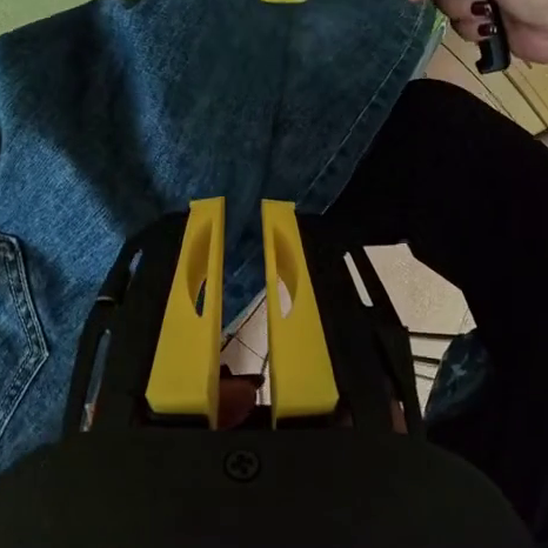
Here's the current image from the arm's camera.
Of the spot at x=389, y=281 and the spot at x=145, y=378, which one is farther from the camera?
[A] the spot at x=145, y=378
[B] the spot at x=389, y=281
[B] the spot at x=389, y=281
How far off is the spot at x=172, y=301 from whoever took this picture?
[A] 151mm
[B] 84mm
[B] 84mm
How far away does the spot at x=261, y=108 sit from the point where this was shot?
[A] 257mm
[B] 117mm
[C] 53mm
[A] 257mm
